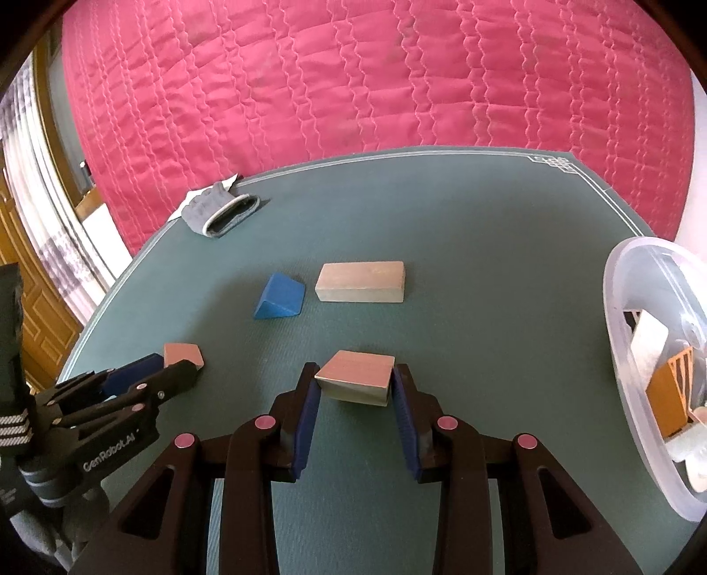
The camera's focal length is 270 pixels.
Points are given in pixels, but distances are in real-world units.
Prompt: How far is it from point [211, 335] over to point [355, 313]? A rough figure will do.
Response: 0.12m

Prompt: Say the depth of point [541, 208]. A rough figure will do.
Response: 0.22m

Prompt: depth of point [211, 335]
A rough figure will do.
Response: 0.20m

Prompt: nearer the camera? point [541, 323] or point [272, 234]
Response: point [541, 323]

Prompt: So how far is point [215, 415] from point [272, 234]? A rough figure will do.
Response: 0.20m

